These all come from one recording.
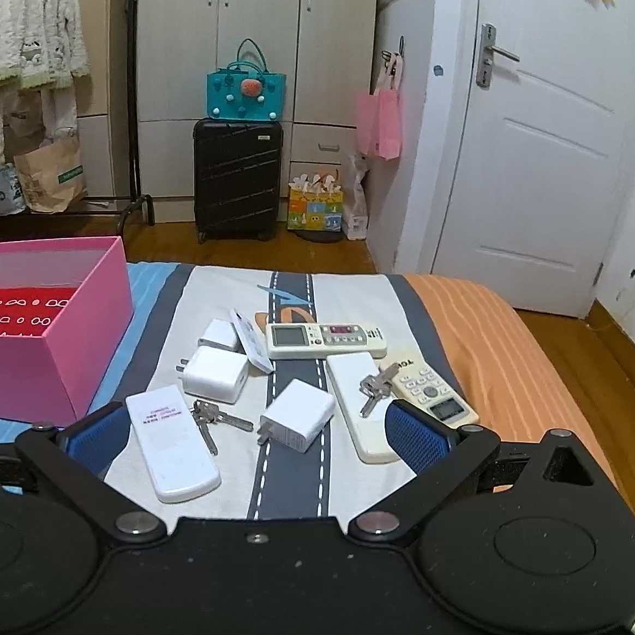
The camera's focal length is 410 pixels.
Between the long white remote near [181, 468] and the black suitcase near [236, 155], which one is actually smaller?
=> the long white remote
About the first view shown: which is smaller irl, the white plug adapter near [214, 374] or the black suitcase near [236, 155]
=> the white plug adapter
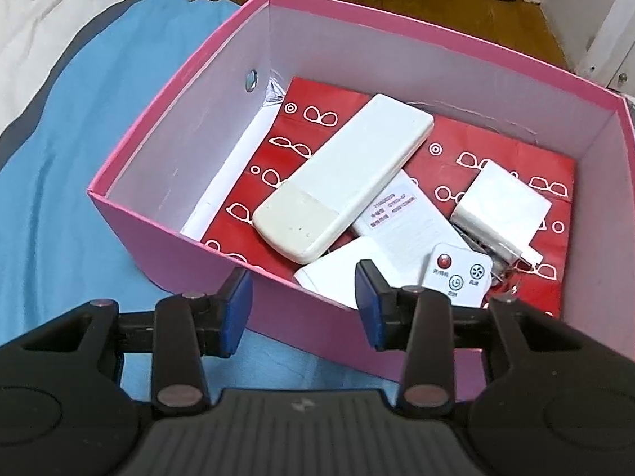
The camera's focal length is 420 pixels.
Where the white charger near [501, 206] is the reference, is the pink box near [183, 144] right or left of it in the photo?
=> left
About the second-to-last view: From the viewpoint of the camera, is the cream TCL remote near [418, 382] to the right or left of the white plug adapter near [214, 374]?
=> right
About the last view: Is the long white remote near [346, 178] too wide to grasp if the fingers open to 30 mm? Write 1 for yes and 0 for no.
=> 1
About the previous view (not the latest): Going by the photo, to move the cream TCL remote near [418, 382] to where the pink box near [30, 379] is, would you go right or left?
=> left
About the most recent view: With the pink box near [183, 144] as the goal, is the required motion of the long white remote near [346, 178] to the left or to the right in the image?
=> left
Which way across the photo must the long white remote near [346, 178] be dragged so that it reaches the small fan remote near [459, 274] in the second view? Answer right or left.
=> right
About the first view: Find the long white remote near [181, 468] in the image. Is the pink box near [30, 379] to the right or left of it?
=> left
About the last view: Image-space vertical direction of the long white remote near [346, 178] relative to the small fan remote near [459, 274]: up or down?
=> up
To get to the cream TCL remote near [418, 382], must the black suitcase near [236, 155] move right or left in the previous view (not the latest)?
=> right
